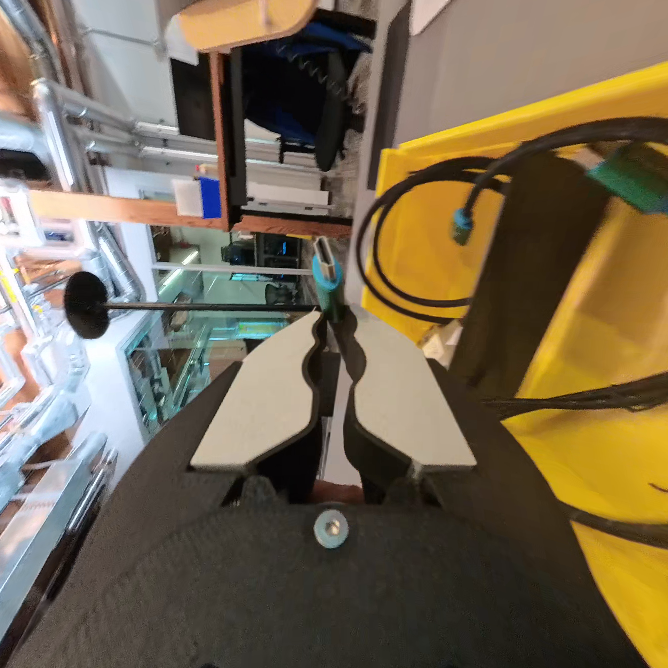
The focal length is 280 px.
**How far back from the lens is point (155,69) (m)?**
3.382 meters

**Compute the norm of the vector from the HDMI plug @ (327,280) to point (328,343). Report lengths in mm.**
3737 millimeters

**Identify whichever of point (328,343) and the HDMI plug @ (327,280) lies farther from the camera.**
point (328,343)

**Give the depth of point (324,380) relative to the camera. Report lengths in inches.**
46.2 inches

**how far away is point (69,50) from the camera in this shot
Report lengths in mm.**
2971 millimeters

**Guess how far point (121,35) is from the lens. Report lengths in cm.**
319.8 centimeters

